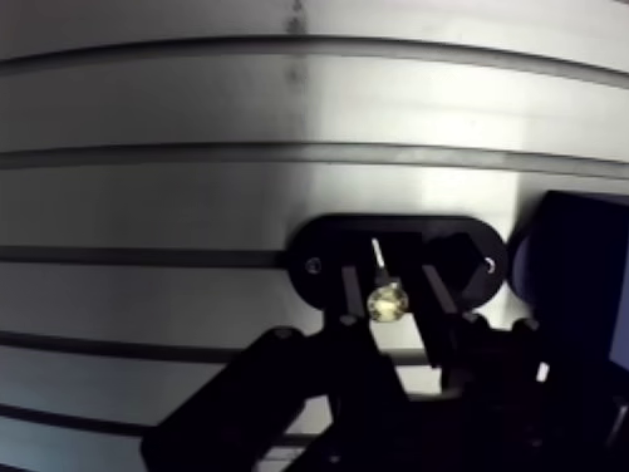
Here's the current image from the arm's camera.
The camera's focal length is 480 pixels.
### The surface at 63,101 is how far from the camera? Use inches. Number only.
8

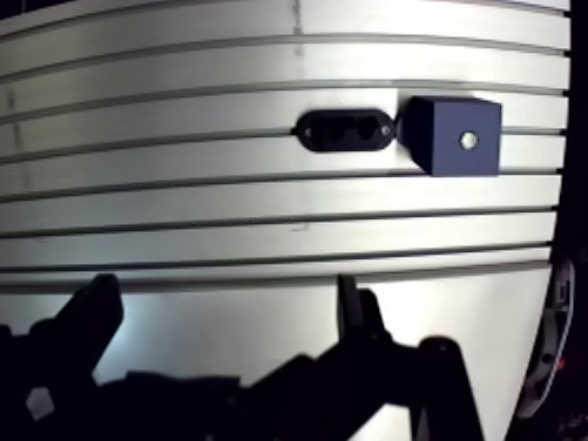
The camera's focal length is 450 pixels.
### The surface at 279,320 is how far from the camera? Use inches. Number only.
21

